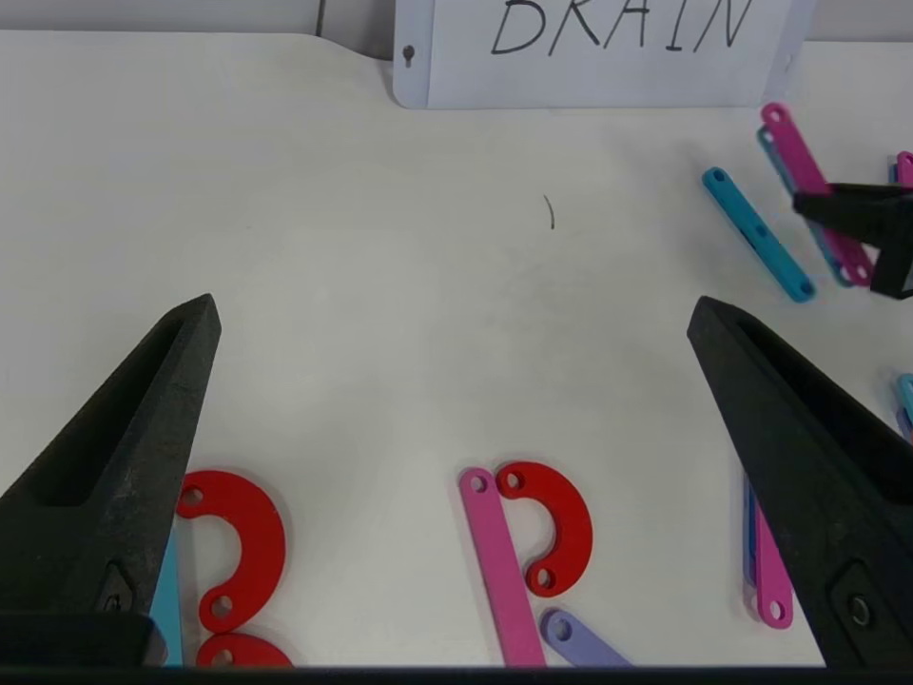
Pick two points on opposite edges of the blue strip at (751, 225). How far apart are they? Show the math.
Physical size ≈ 11.7 cm
Edges: (708, 170), (808, 299)
Size in pixels = √((808 - 708)² + (299 - 170)²) = 163 px
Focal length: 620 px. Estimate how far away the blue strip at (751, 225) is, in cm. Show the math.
Distance from the camera = focal length × physical size / size in pixels = 620 × 11.7 / 163 = 44.5 cm
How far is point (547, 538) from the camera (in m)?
0.321
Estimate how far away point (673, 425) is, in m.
0.366
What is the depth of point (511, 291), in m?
0.376
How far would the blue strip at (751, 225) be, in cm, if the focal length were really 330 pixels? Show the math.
Distance from the camera = focal length × physical size / size in pixels = 330 × 11.7 / 163 = 23.7 cm
